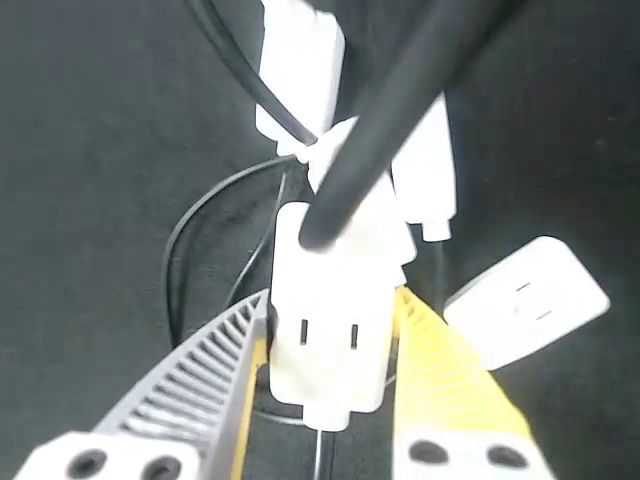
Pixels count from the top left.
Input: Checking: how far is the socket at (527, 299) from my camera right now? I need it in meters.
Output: 0.158 m
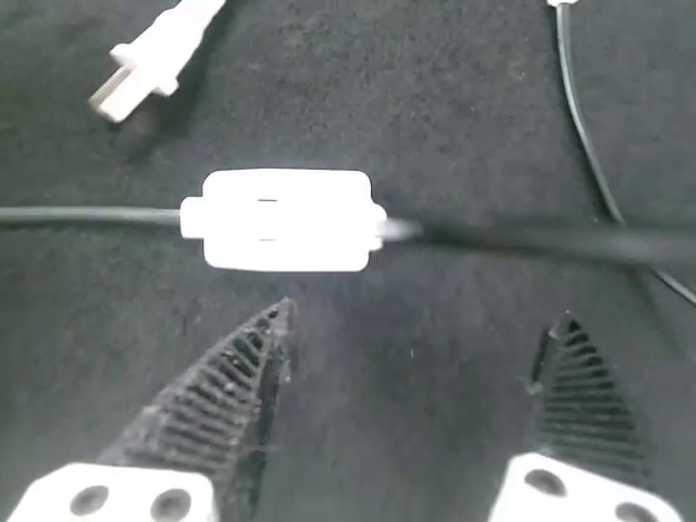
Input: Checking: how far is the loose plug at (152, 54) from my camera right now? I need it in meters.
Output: 0.139 m
